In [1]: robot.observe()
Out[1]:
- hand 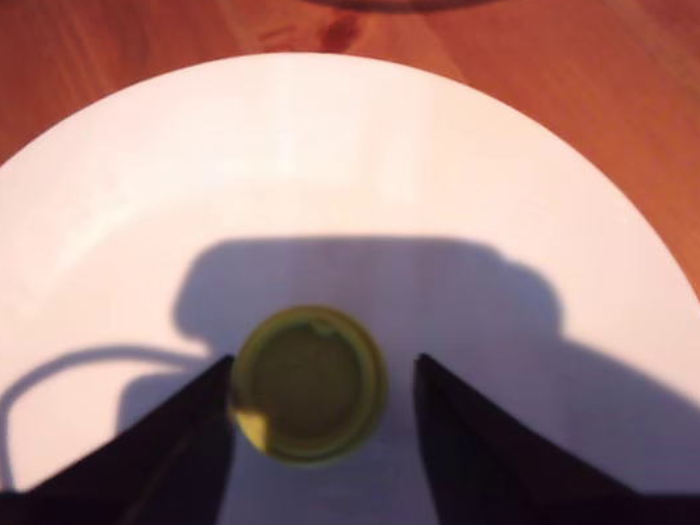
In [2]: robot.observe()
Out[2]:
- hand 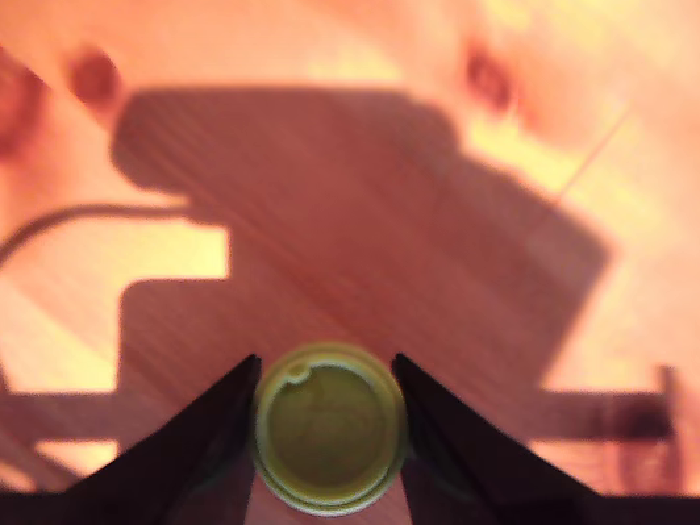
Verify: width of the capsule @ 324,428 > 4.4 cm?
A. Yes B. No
B.
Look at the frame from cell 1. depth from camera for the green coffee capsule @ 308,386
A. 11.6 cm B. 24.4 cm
A.
